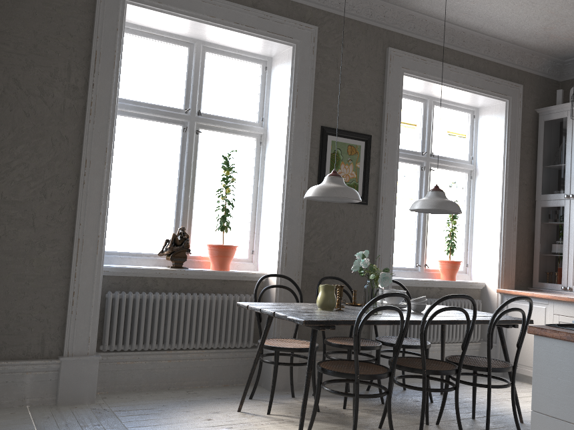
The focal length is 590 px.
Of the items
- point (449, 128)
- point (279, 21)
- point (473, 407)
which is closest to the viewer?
point (473, 407)

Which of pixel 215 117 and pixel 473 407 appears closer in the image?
pixel 473 407

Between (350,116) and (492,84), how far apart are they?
70.0 inches

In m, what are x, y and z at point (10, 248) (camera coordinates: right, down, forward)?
(-1.76, 0.21, 3.80)

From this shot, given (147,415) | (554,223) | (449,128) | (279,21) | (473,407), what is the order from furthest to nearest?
(449,128), (554,223), (279,21), (473,407), (147,415)

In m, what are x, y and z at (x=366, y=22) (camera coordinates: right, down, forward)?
(0.70, -1.70, 5.18)

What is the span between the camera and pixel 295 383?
4.71 metres

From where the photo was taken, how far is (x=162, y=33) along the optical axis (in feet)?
15.3

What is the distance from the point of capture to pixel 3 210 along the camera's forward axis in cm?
378

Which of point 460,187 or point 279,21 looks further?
point 460,187

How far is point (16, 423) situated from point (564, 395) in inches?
116

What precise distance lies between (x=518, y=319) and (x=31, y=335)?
130 inches

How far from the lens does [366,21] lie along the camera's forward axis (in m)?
5.17

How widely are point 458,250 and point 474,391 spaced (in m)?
7.15

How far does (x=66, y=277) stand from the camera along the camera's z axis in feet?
13.0

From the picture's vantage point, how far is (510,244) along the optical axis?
5.97 meters

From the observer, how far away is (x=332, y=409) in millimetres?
4217

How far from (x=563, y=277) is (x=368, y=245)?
6.94 feet

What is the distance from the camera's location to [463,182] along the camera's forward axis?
11118mm

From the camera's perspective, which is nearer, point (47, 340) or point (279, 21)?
point (47, 340)

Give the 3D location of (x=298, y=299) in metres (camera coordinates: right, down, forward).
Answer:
(0.08, 0.64, 4.51)

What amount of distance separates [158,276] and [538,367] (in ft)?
9.24

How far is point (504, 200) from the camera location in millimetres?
5945
